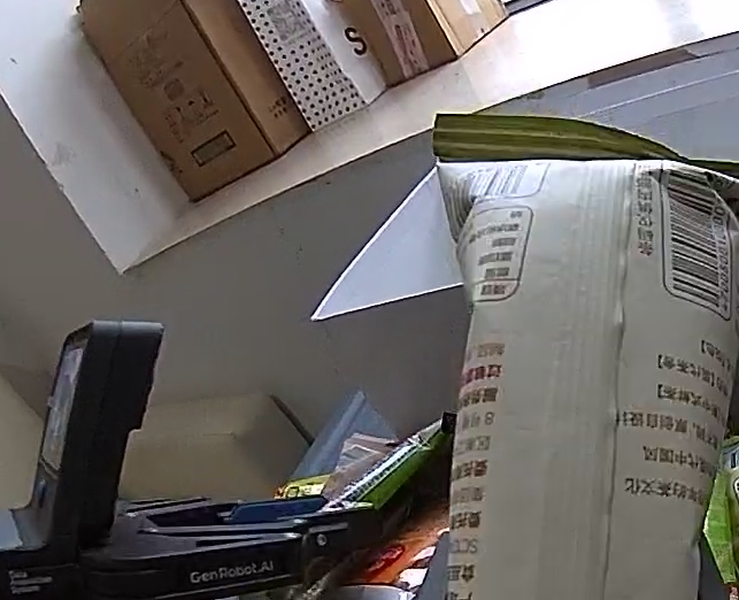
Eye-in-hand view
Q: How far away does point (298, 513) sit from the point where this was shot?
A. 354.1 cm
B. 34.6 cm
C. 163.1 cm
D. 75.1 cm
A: B
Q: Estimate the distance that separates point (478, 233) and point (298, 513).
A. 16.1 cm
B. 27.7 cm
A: B
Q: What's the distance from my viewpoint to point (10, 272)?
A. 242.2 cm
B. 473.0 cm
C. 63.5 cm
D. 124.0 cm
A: D
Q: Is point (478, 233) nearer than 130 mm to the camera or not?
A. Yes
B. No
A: A
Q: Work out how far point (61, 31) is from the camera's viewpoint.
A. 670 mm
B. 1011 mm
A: B
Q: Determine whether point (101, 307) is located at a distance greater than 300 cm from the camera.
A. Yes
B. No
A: B
